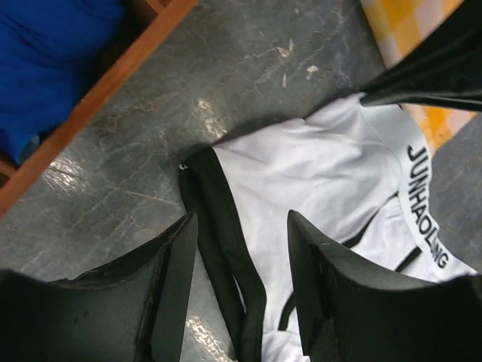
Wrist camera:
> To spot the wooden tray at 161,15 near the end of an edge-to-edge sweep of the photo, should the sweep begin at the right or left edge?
right
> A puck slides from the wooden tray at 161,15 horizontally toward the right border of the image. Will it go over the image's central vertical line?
yes
